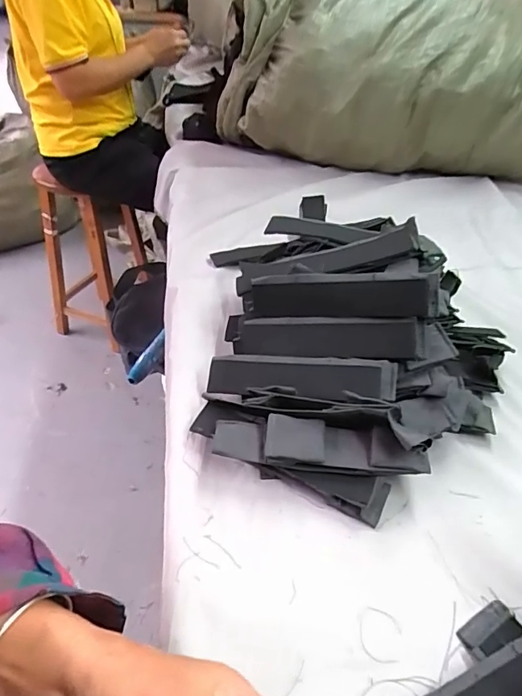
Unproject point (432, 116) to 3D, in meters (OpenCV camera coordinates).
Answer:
(0.369, -0.496, 1.016)

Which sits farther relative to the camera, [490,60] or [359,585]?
[490,60]

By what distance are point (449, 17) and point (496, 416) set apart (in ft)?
3.166

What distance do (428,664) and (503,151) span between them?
110.0 centimetres

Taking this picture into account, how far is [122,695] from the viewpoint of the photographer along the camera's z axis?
20.5 centimetres

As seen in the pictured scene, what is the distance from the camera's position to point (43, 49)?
1149mm

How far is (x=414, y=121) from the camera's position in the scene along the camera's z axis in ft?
3.381

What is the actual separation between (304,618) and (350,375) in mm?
225

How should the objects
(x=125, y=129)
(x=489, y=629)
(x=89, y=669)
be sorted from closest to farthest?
(x=89, y=669), (x=489, y=629), (x=125, y=129)

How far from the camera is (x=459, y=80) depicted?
3.452 ft

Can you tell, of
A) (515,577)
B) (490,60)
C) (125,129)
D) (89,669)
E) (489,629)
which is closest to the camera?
(89,669)

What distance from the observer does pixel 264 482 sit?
0.449 m

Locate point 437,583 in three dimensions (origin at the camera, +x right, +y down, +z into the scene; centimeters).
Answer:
(14.4, 19.1, 38.0)

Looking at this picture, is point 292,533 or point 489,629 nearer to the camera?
point 489,629

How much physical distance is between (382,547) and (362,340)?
203 millimetres

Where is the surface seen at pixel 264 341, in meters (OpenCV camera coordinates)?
(0.004, -0.006, 0.527)

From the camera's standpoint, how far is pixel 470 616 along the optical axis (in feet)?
1.182

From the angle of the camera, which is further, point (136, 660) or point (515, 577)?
point (515, 577)

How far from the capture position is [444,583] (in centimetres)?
38.0

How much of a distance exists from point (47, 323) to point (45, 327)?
0.058 feet

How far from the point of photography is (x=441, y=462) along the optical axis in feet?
1.554

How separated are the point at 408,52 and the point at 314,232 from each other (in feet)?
2.273

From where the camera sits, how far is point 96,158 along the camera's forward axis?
136.8 cm
